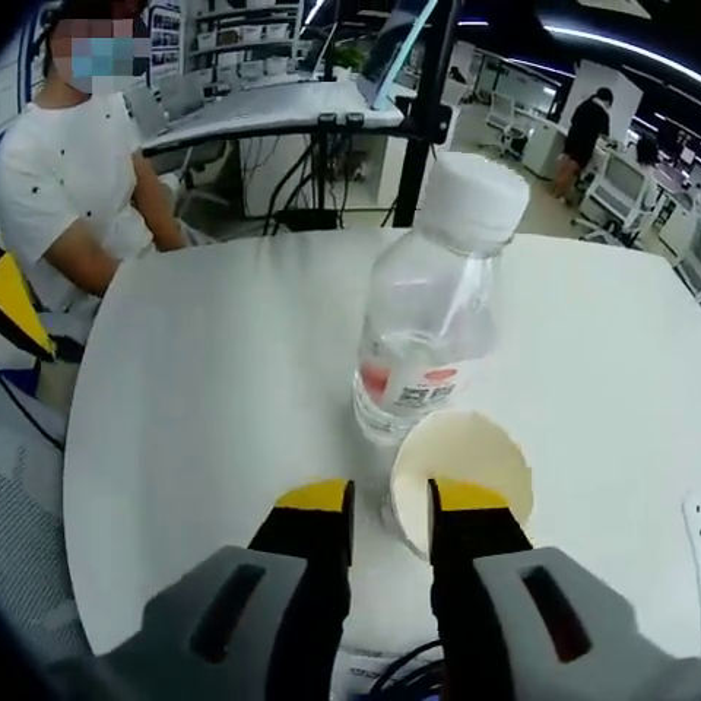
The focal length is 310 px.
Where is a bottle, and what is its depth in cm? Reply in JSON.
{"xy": [431, 329], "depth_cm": 10.6}
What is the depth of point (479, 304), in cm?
10.6
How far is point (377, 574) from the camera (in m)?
0.147
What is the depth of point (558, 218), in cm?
241.9
